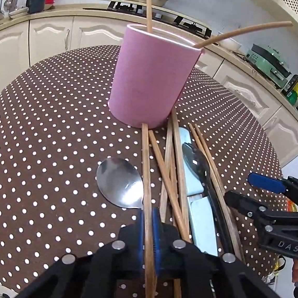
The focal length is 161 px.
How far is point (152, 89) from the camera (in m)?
0.141
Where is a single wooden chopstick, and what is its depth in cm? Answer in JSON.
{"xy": [146, 165], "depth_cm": 15.1}
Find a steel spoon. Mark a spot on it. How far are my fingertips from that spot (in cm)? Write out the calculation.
Where the fingertips would meet: at (145, 215), depth ≈ 13.1 cm
Steel spoon: at (119, 183), depth ≈ 14.1 cm
Forward = object depth - fingertip depth = 14.1 - 13.1 = 1.0 cm
Right of the fingertips ≈ -2.4 cm
Down from the fingertips ≈ -2.5 cm
Straight-line distance = sqrt(forward^2 + right^2 + down^2) = sqrt(1.0^2 + (-2.4)^2 + (-2.5)^2) = 3.6 cm
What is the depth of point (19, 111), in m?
0.148
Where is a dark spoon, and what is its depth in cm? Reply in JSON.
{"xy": [200, 165], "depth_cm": 16.9}
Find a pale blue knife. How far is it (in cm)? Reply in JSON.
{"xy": [200, 222], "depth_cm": 14.1}
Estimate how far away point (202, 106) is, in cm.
26.9
